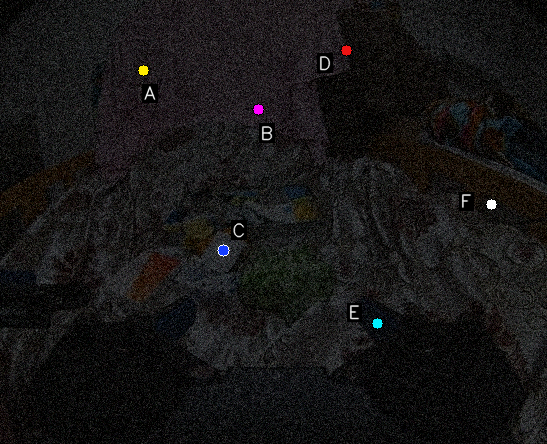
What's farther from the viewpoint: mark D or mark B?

Probably mark B.

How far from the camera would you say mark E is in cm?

Depth: 10.5 centimetres.

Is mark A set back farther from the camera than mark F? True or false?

true

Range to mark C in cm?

Mark C sits about 43.4 centimetres away.

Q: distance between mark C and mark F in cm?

~54.1 centimetres

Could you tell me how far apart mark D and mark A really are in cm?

Just about 95.9 centimetres.

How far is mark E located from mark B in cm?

Estimated: 118.5 centimetres.

